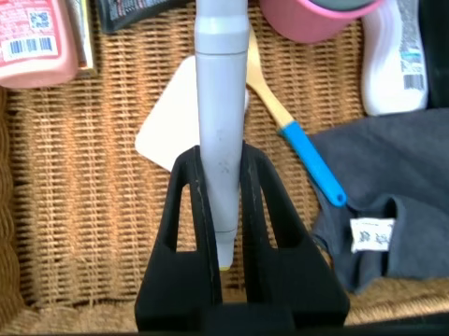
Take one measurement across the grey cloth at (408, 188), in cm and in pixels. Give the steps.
Real size ≈ 12.1 cm
Edges: (400, 114), (418, 278)
Size in the image = √((418 - 400)² + (278 - 114)²) = 165 px
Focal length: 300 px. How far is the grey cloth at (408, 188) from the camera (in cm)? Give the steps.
Depth = focal length × real size / size in the image = 300 × 12.1 / 165 = 22.0 cm
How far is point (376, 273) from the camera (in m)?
0.21
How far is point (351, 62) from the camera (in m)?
0.26
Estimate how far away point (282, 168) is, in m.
0.25
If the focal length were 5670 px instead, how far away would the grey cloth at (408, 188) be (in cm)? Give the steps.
Depth = focal length × real size / size in the image = 5670 × 12.1 / 165 = 415.8 cm
